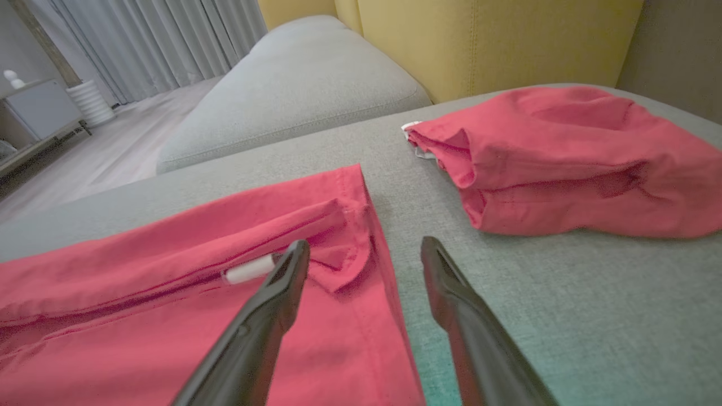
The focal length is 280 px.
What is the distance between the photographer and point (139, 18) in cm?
257.2

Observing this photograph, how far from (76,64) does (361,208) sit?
151.71 inches

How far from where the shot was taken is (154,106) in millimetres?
2486

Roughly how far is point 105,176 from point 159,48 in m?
2.16

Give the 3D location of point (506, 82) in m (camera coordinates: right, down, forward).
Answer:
(0.227, -0.224, 0.430)

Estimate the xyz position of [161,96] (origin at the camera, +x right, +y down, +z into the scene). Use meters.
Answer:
(-2.086, -1.344, 2.832)

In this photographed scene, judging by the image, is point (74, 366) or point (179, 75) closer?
point (74, 366)

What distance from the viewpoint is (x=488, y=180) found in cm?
13.7

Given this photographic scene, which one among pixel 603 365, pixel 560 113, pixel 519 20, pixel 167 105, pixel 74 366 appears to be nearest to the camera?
pixel 603 365

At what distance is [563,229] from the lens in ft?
0.48

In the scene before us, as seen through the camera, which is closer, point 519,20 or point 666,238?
point 666,238

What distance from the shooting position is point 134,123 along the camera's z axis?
7.128 feet

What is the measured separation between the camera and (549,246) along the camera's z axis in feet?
0.48

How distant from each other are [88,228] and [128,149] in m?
1.93

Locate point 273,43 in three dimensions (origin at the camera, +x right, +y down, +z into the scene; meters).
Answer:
(-0.359, -0.745, 1.124)

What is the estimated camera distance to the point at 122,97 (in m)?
2.94

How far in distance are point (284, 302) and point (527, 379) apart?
0.06 metres

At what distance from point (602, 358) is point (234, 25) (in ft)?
11.91

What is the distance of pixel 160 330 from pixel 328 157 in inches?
7.42

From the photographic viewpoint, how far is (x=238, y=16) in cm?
270.2

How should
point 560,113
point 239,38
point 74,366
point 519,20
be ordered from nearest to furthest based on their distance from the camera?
point 74,366 → point 560,113 → point 519,20 → point 239,38

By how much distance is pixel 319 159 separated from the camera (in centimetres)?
26.7
